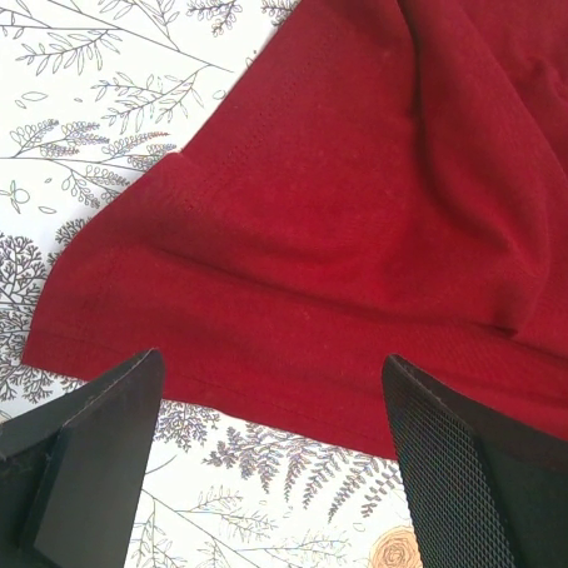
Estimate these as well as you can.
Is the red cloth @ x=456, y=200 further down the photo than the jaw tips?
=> no
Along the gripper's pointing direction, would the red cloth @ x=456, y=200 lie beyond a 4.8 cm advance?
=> yes
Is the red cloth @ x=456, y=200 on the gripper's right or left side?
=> right
